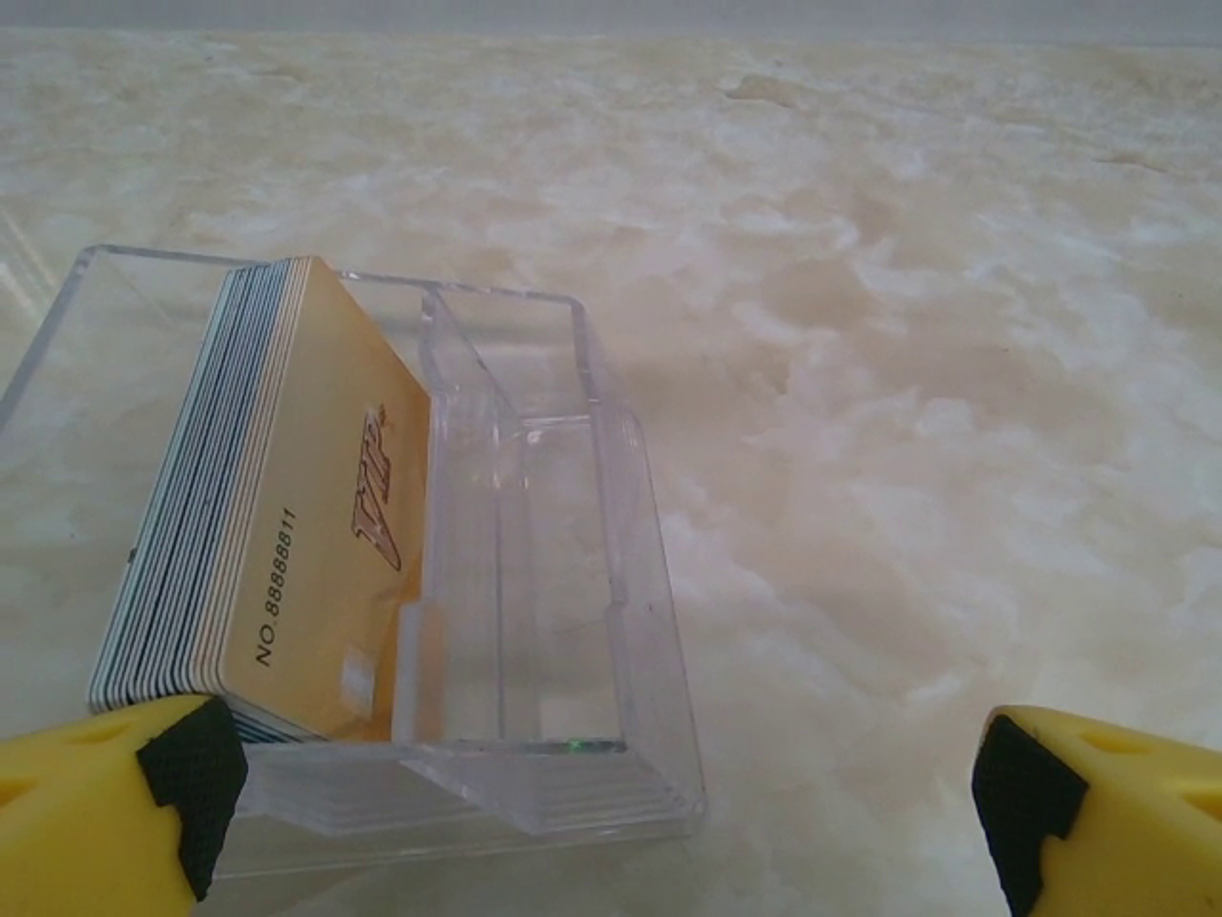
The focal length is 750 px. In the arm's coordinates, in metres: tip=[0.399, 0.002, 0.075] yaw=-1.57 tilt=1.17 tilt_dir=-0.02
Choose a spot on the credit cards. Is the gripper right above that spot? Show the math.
Credit cards: pixel (268, 516)
Spot straight below the gripper: (582, 861)
Offset right in the image ≈ -0.048 m
Offset up in the image ≈ 0.027 m
Image right, in the arm's axes = (cos(yaw), sin(yaw)) = (cos(-1.57), sin(-1.57)) = (0.001, -1.000)
Image up, in the arm's axes = (-sin(yaw), cos(yaw)) = (1.000, 0.001)
Move = offset right · image right + offset up · image up = -0.048 · (0.001, -1.000) + 0.027 · (1.000, 0.001) = (0.027, 0.048) m
Target = tip + move = (0.399, 0.002) + (0.027, 0.048) = (0.426, 0.050) m
Length of the move = √(0.027² + 0.048²) = 0.055 m
Lined up (within 0.02 m)? 0.055 ≥ 0.02, so no
